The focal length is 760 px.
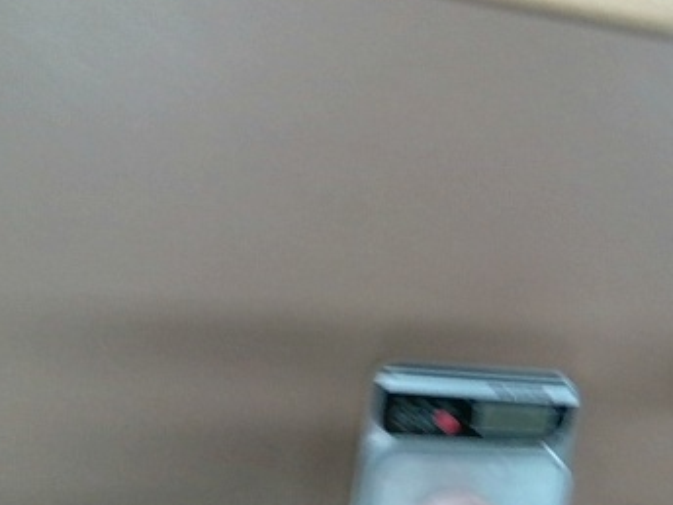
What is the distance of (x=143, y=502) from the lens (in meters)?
0.490

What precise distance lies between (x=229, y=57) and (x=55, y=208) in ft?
0.446

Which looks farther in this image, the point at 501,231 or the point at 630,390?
the point at 630,390

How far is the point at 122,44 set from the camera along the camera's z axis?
44.3 cm

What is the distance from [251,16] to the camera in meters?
0.456

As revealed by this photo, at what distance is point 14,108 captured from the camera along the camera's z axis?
0.437m

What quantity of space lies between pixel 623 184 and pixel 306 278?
9.06 inches

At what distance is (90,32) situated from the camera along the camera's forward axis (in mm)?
439

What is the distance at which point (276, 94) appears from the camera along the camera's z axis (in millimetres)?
466

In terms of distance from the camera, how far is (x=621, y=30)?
1.657 ft

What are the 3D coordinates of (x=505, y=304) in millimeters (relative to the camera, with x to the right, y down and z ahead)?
(117, 36, 521)

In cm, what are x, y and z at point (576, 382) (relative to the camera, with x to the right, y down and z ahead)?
(17.4, 9.5, 54.3)

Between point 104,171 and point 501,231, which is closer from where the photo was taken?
point 104,171

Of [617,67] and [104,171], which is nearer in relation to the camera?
[104,171]

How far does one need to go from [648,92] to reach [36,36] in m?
0.390

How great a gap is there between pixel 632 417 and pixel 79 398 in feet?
1.293

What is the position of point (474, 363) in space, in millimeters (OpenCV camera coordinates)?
(96, 77, 524)

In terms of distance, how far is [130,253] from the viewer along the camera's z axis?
0.463 meters

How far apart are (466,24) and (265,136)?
146 millimetres

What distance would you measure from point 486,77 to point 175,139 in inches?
7.90

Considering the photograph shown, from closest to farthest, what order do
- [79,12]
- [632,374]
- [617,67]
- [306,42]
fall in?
[79,12], [306,42], [617,67], [632,374]

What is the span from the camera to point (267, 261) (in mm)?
482

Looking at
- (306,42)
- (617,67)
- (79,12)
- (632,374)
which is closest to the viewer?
(79,12)
